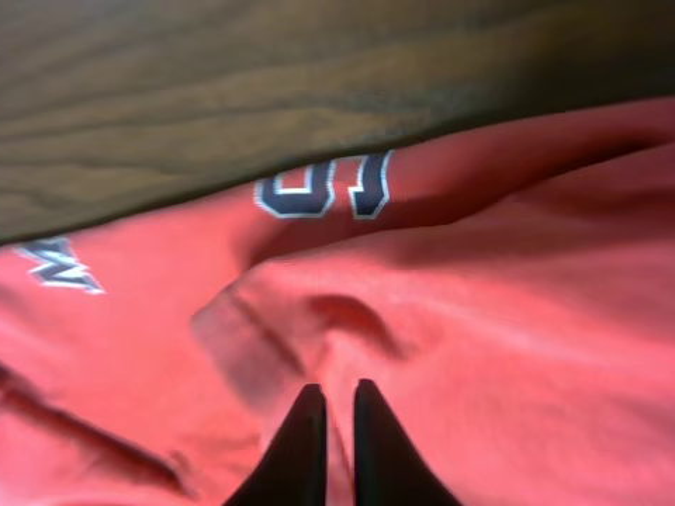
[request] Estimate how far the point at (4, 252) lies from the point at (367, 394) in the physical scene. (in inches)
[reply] ~9.4 inches
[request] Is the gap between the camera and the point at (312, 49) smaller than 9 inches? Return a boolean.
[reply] true
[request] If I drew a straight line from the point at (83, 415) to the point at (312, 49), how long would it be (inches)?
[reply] ~8.7 inches
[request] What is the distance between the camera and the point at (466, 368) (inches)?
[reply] ~5.7 inches
